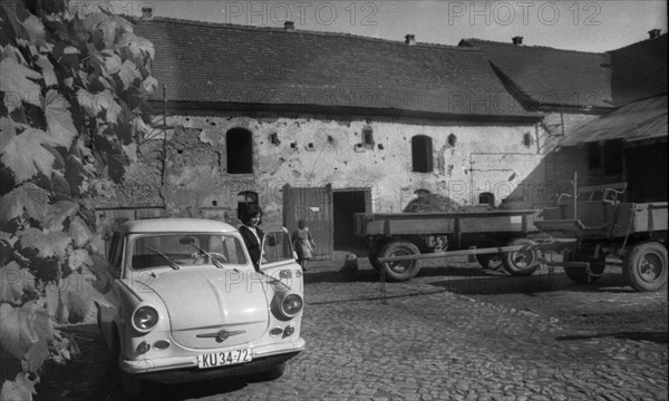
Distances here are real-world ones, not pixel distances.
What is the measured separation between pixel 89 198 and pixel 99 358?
13.0 feet

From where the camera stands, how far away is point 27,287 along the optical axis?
5.88 ft

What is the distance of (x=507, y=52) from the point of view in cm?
2155

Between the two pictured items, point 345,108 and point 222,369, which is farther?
point 345,108

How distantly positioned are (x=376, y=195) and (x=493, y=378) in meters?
12.4

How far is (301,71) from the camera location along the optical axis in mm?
17234

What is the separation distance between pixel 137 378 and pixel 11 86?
3.14 meters

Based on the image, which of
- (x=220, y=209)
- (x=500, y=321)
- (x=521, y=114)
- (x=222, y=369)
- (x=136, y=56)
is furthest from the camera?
(x=521, y=114)

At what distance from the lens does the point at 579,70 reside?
20078 mm

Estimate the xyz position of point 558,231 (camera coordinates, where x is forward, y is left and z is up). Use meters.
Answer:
(7.71, -3.60, -0.49)

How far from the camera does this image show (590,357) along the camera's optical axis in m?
4.80

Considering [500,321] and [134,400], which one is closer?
[134,400]

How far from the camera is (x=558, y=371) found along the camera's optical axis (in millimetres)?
4402

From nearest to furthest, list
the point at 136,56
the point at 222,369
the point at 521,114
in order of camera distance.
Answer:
the point at 136,56
the point at 222,369
the point at 521,114

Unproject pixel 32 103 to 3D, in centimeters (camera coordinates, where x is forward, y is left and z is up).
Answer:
(174, 110, 35)

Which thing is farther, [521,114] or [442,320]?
[521,114]

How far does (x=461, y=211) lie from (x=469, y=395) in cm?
727

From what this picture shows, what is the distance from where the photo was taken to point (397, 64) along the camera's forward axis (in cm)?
1908

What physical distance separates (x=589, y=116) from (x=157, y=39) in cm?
1617

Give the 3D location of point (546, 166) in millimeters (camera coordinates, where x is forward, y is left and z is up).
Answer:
(18328, -8131, 1302)

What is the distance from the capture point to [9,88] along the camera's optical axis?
1.68 meters

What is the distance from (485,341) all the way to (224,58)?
1429 centimetres

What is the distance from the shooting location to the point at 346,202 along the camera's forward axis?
19.2m
